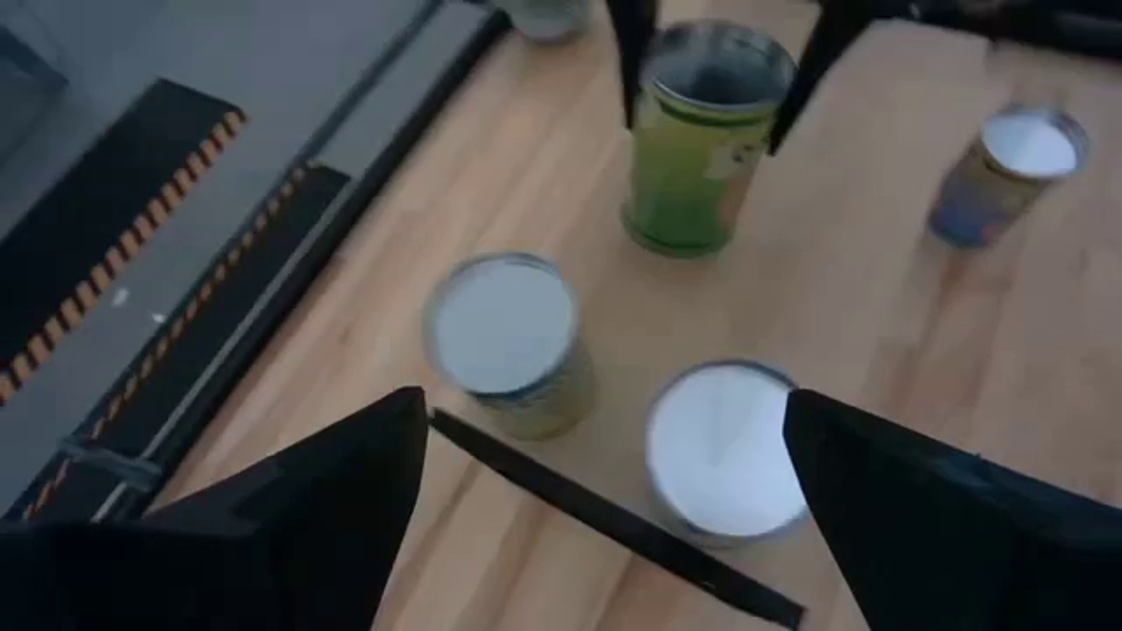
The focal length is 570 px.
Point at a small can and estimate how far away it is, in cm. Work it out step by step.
Location: (1026, 151)
Edge pixels: (974, 140), (1030, 207)
Size in the image = √((1030 - 974)² + (207 - 140)²) = 87 px
True size ≈ 6.6 cm
Depth = focal length · true size / size in the image = 570 · 6.6 / 87 = 43.2 cm
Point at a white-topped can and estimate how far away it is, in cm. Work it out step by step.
Location: (730, 498)
Edge pixels: (714, 361), (731, 546)
Size in the image = √((731 - 714)² + (546 - 361)²) = 186 px
True size ≈ 6.9 cm
Depth = focal length · true size / size in the image = 570 · 6.9 / 186 = 21.1 cm
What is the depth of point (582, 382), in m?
0.284
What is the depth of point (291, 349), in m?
0.537
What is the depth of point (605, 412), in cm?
32.1
